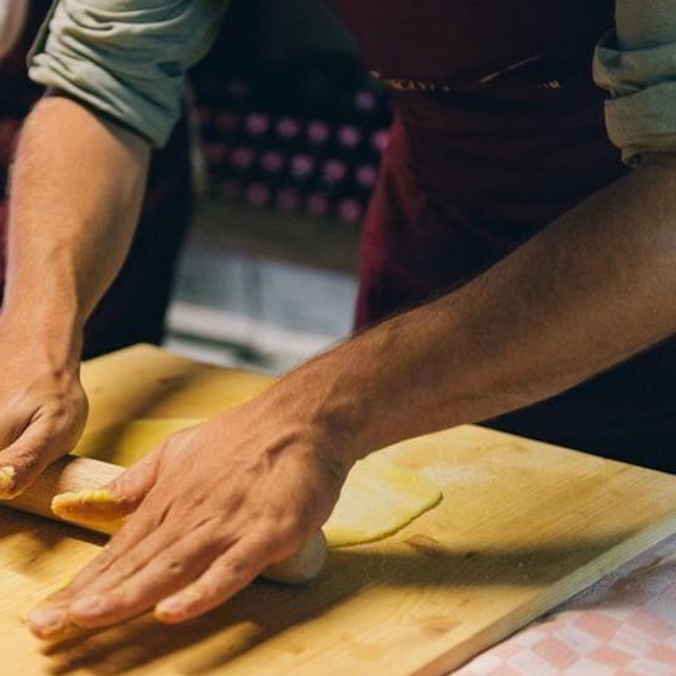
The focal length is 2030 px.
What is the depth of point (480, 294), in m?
1.295
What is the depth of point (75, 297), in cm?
151.0
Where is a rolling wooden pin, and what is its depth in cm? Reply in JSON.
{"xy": [99, 480], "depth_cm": 133.5}
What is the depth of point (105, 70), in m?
1.589
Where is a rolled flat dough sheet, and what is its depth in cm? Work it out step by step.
Pixel: (349, 517)
Opposite edges: (85, 436), (423, 512)
Size in the image = √((423 − 85)² + (512 − 436)²) = 346 px
True size ≈ 23.7 cm
Distance from the camera = focal length × true size / size in the image = 2030 × 23.7 / 346 = 139.0 cm
